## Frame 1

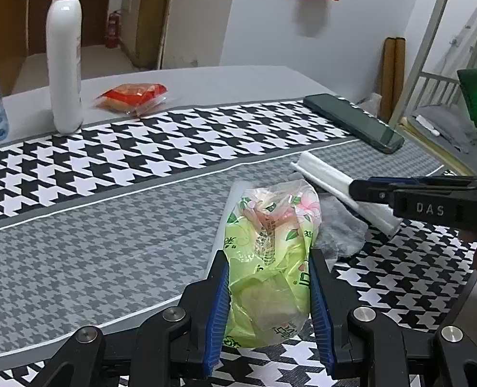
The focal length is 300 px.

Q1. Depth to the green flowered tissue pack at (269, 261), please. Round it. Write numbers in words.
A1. eleven centimetres

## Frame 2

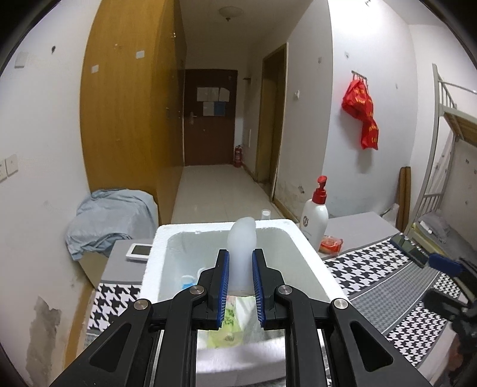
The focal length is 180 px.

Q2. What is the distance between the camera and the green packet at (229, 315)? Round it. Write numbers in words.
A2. twenty centimetres

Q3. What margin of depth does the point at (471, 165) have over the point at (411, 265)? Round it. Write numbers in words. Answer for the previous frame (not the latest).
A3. eighty-five centimetres

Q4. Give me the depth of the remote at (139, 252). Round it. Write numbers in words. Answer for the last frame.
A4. thirty-seven centimetres

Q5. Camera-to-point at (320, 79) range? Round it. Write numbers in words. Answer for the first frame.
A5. one hundred seventy-four centimetres

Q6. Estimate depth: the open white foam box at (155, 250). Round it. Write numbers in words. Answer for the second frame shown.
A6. eighteen centimetres

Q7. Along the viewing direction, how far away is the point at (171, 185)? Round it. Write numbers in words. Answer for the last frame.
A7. one hundred ninety-four centimetres

